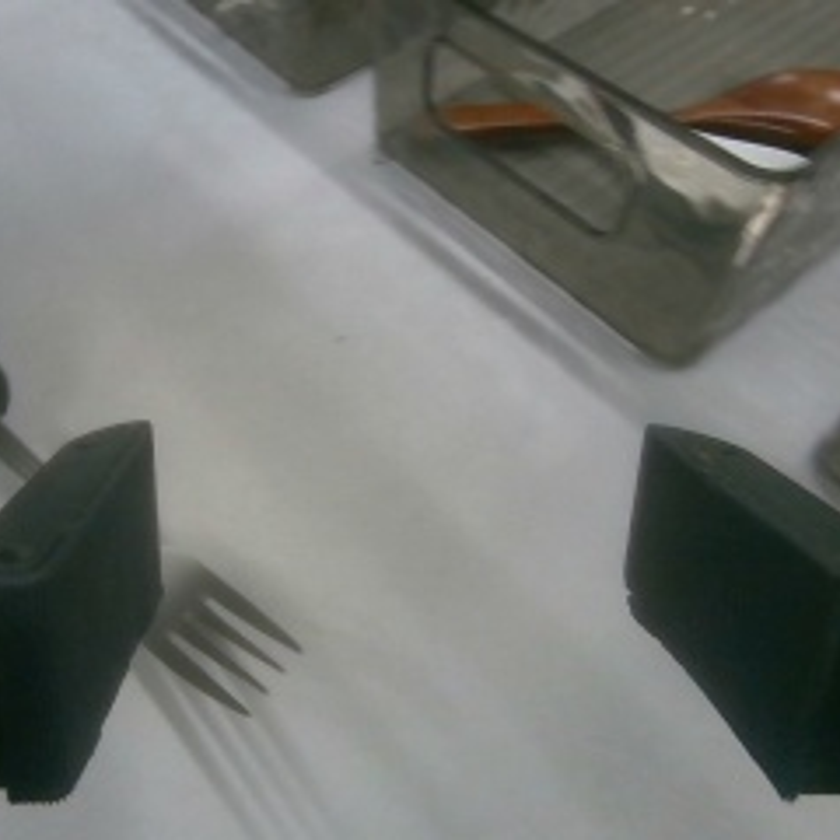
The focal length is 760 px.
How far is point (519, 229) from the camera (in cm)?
25.5
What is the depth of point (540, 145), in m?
0.29
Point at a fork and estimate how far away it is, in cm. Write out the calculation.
Pixel: (187, 624)
Edges: (176, 675), (240, 596)
Span in pixels = sqrt((240 - 176)^2 + (675 - 596)^2) = 102 px
Real span: about 2.6 cm
Depth = focal length * real span / span in pixels = 760 * 2.6 / 102 = 19.4 cm
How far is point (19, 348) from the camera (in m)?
0.26
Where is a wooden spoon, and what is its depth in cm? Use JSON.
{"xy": [785, 113], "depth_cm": 27.5}
